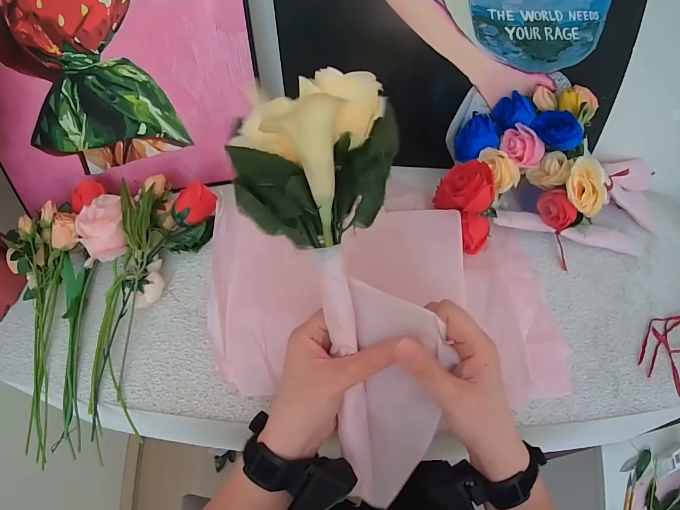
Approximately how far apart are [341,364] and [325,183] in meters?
0.130

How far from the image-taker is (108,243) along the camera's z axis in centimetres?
39.7

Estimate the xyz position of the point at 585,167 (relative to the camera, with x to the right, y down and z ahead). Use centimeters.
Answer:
(30.1, -11.8, 38.9)

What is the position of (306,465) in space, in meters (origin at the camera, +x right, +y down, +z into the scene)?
(-0.026, 0.169, 0.271)

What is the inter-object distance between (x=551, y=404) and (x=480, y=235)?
208 millimetres

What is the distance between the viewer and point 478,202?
0.403m

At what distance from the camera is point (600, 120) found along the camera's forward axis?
0.422m

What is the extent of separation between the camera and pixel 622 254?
0.453 metres

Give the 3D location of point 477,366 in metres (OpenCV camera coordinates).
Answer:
(0.096, 0.075, 0.242)

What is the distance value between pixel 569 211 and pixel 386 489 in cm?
38.5

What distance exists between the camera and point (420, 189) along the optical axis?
0.498 meters

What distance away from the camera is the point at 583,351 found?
370 mm

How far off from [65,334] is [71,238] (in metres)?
0.127

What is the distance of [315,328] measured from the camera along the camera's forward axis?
0.293 metres

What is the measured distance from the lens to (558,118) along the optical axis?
1.246ft

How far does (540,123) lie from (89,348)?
2.028 ft

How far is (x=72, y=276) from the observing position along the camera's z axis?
0.405 metres
